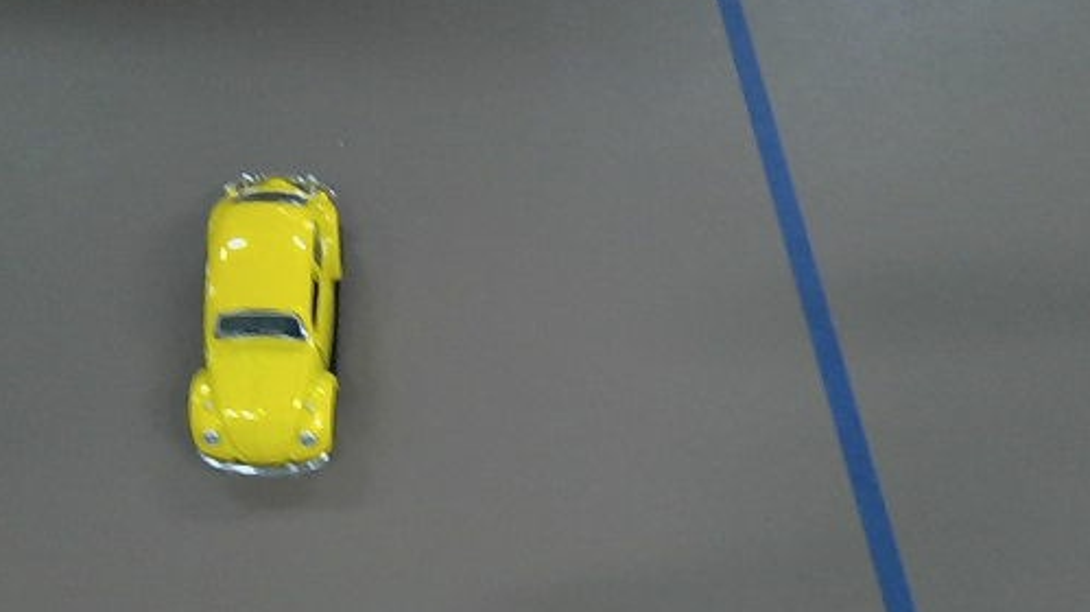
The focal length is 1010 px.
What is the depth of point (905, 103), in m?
0.428
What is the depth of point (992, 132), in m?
0.425
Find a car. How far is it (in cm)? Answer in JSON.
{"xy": [265, 387], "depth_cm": 33.3}
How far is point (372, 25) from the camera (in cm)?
43.1
